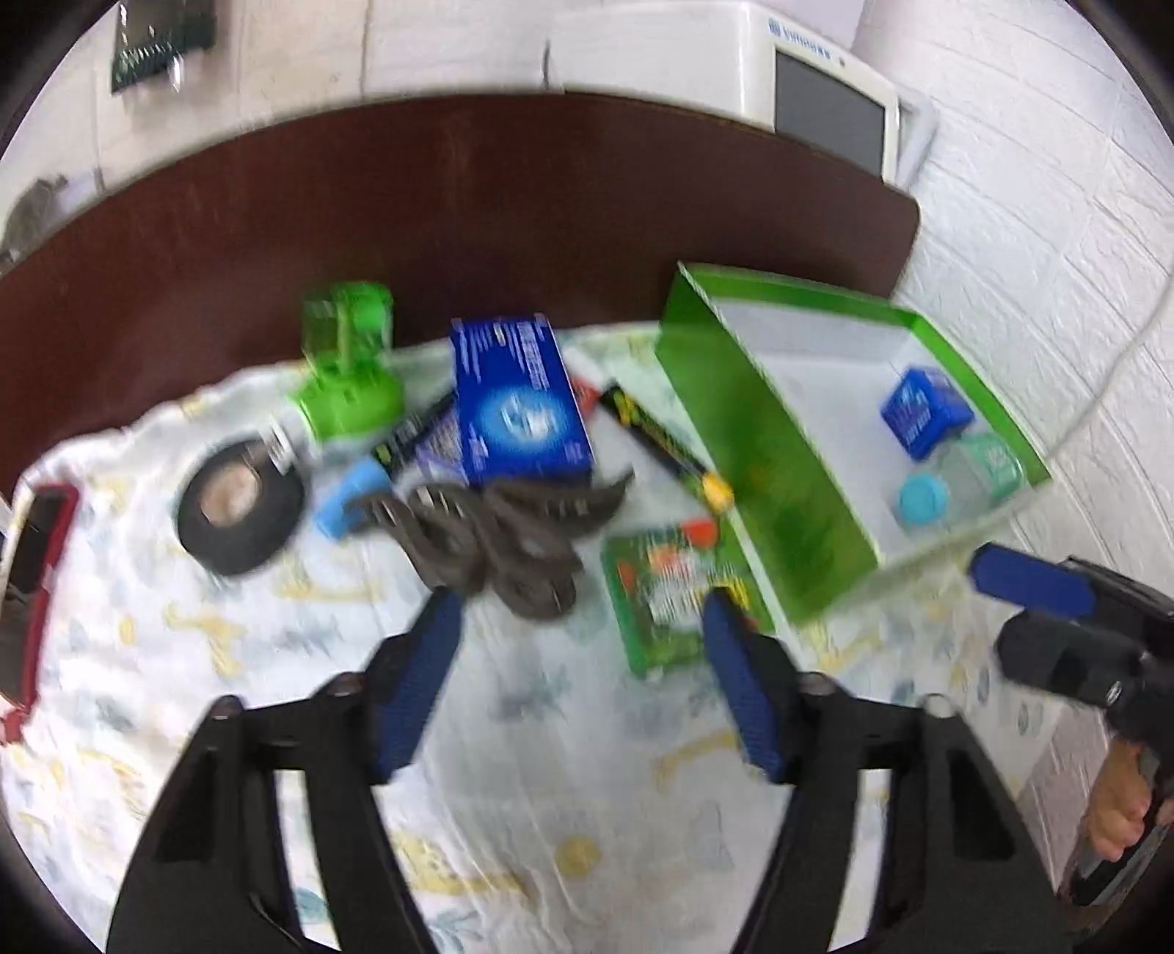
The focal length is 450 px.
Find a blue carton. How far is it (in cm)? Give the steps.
Location: (517, 404)
Endpoints: (455, 406), (574, 398)
Apparent size = √((574 - 455)² + (406 - 398)²) = 119 px
Physical size ≈ 5.6 cm
Depth = focal length × physical size / apparent size = 450 × 5.6 / 119 = 21.2 cm
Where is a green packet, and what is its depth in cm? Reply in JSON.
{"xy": [672, 599], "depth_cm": 17.2}
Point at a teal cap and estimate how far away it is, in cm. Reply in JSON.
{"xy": [926, 501], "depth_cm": 21.2}
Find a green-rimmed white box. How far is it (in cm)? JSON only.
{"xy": [763, 448], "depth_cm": 20.1}
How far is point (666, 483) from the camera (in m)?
0.234
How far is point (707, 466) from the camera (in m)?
0.246
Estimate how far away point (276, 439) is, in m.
0.166
